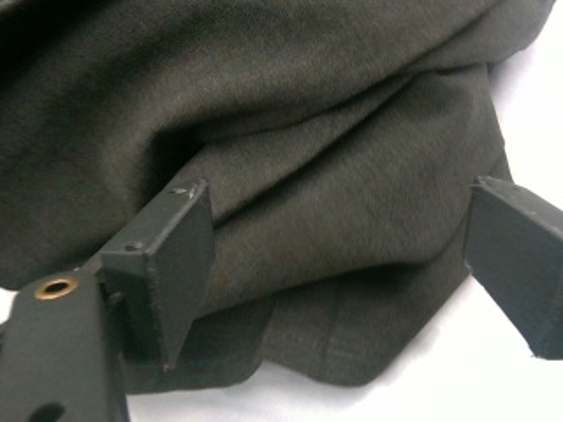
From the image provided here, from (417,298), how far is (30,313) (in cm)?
13.4

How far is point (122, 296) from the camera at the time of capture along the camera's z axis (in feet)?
0.251

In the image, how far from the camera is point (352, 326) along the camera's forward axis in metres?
0.159

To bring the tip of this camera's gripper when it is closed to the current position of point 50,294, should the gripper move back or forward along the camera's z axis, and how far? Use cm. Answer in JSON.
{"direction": "back", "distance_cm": 3.8}

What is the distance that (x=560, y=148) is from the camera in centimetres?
16.6

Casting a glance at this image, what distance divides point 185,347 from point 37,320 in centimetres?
12.3

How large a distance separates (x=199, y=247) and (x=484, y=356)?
0.111m

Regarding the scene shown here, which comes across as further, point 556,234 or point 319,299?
point 319,299

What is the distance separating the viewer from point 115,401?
0.172ft

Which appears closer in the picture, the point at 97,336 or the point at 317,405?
the point at 97,336

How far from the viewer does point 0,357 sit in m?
0.059

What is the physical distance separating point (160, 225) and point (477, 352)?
0.399 ft

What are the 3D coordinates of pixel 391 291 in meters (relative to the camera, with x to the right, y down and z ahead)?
(0.048, 0.034, 0.161)

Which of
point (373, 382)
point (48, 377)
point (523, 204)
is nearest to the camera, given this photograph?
point (48, 377)

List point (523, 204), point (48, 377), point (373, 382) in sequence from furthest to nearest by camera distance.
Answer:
point (373, 382), point (523, 204), point (48, 377)

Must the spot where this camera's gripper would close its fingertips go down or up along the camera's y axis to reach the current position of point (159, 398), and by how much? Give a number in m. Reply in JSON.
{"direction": "down", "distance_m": 0.077}

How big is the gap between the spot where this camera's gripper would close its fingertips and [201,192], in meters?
0.042

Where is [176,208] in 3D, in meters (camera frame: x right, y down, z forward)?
(-0.024, -0.001, 0.090)

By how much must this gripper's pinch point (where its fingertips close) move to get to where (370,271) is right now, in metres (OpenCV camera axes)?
(0.022, 0.019, 0.058)

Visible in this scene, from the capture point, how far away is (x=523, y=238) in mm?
76

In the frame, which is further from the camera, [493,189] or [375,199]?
[375,199]

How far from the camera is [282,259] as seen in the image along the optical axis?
154mm

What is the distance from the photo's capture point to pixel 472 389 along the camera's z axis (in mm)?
130

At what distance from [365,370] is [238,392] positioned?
0.056 meters

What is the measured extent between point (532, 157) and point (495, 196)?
0.109 metres

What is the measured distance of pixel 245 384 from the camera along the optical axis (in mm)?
166

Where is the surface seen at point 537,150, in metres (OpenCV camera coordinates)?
(0.121, -0.029, 0.170)
